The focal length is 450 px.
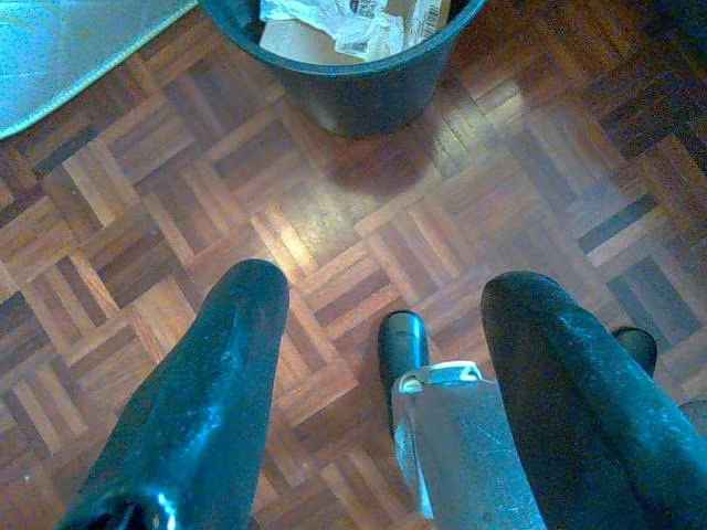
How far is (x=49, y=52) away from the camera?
1.932 ft

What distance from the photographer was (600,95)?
0.63 meters

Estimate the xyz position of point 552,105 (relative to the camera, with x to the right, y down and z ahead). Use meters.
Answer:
(0.286, -0.233, 0.638)

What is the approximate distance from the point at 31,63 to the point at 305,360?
0.55 metres

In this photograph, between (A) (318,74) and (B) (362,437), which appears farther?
(B) (362,437)

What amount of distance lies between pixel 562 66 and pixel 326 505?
73.0 centimetres

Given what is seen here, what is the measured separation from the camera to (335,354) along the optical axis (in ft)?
2.14

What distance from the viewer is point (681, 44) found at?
62.4 centimetres

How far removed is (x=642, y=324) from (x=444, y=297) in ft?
0.93

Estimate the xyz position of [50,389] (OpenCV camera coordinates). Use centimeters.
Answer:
(-48.4, 19.6, 69.2)

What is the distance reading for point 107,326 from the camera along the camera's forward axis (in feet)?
2.24

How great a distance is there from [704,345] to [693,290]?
0.08 metres

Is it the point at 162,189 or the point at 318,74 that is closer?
the point at 318,74

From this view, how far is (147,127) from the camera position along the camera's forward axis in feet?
2.25

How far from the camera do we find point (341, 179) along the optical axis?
0.66 meters

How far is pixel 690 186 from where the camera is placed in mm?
621

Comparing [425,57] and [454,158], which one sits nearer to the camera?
[425,57]
